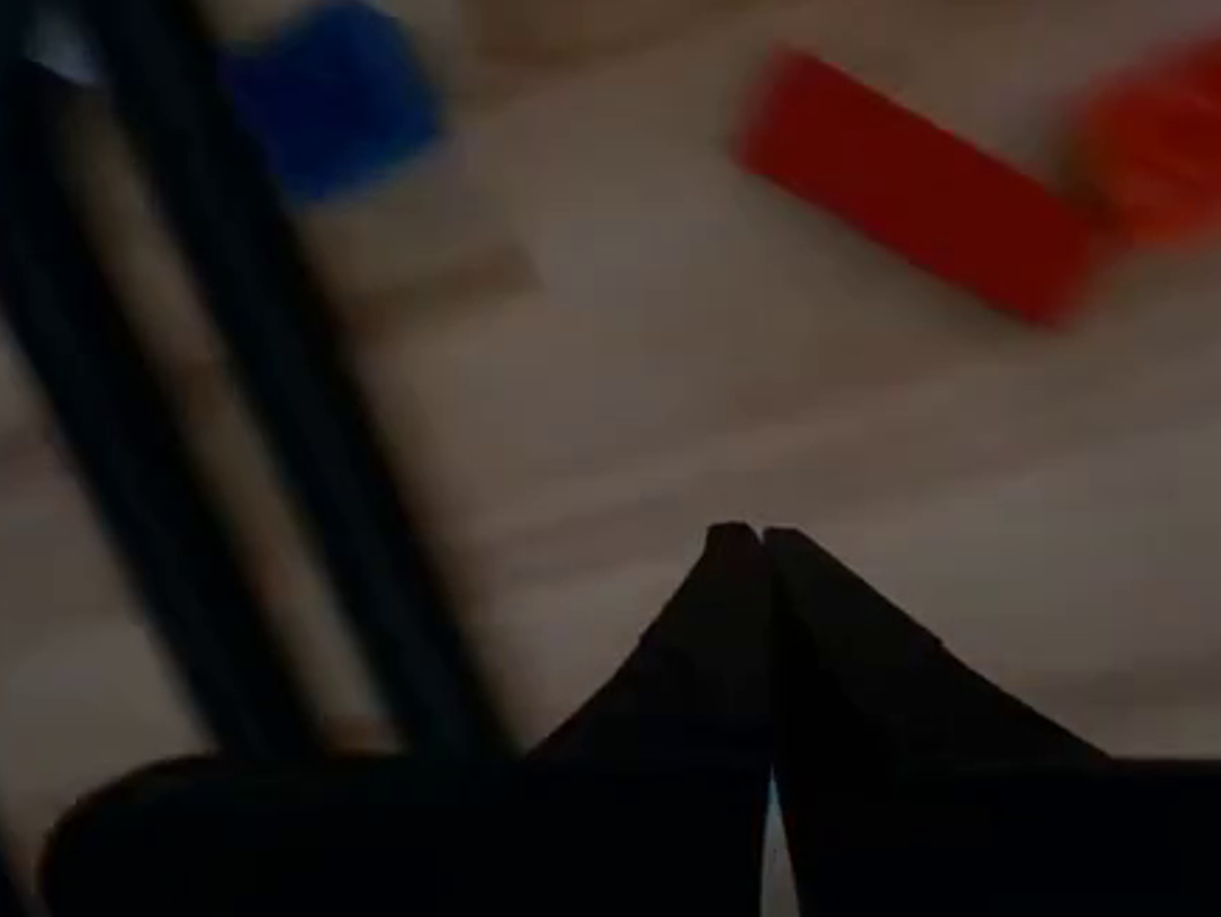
Q: If the small blue block at (330, 88) were nudged slightly to the right in the image, would the gap between it and the small red block at (836, 142) in the photo shrink? Return JSON.
A: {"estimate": "yes"}
Q: If every pixel's y is replaced by the image height minus y, which side of the small red block at (836, 142) does the small blue block at (330, 88) land on, left or right? Return JSON.
A: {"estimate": "left"}
